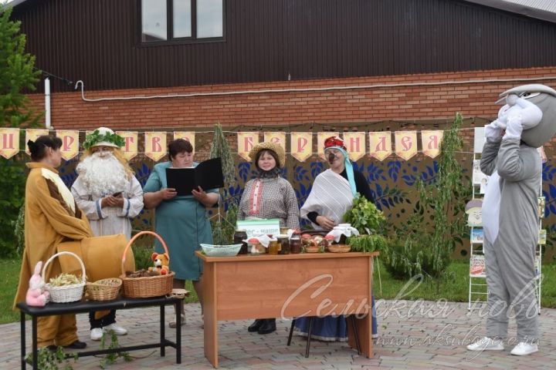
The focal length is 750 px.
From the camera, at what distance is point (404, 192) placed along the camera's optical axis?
539 inches

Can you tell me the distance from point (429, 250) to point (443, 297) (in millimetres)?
1042

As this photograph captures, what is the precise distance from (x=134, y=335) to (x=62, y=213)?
1.77 meters

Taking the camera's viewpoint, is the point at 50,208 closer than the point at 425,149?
Yes

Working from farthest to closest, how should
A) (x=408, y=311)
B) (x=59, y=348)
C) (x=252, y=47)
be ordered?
1. (x=252, y=47)
2. (x=408, y=311)
3. (x=59, y=348)

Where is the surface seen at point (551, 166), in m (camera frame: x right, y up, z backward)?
(4.76, 0.32, -13.02)

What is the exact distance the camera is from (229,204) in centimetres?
1099

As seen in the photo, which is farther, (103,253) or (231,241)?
(231,241)

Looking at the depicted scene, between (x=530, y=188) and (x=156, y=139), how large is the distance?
7.48 m

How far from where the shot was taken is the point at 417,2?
14.5 meters

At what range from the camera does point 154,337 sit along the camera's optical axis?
291 inches

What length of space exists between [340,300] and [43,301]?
7.84 ft

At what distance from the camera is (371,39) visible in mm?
14820

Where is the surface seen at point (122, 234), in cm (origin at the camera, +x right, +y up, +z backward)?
(-136, -44, -654)

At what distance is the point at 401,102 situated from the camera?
1462 centimetres

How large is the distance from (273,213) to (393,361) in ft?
6.08

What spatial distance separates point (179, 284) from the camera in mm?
7770

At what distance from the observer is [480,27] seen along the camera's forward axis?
559 inches

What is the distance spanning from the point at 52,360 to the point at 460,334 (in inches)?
151

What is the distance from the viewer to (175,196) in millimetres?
7656

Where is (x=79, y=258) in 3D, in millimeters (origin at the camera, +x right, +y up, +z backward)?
(-1558, -580, -5887)

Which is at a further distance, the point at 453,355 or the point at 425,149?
the point at 425,149

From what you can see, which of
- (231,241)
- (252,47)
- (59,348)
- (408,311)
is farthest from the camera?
(252,47)
